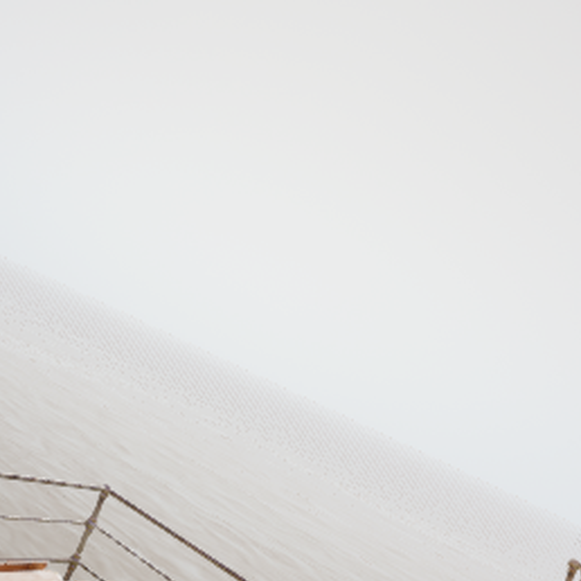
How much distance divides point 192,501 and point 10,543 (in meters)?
24.5

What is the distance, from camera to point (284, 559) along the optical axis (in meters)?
48.3

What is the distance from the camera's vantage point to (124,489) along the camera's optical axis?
44.7m

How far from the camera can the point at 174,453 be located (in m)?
66.6

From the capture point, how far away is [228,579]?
37.9m

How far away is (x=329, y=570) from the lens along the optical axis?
170ft

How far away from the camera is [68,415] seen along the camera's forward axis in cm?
5916

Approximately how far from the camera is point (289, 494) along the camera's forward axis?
7699 cm

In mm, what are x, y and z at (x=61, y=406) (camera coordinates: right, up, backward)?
(-20267, -9698, -61674)

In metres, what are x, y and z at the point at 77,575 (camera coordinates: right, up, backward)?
(-8.42, -10.60, -28.22)

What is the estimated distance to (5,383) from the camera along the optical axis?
58.8m

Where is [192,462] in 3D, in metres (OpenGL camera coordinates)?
(-9.58, -14.83, -66.69)

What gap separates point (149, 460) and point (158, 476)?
4.40 meters

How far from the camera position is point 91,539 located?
108ft
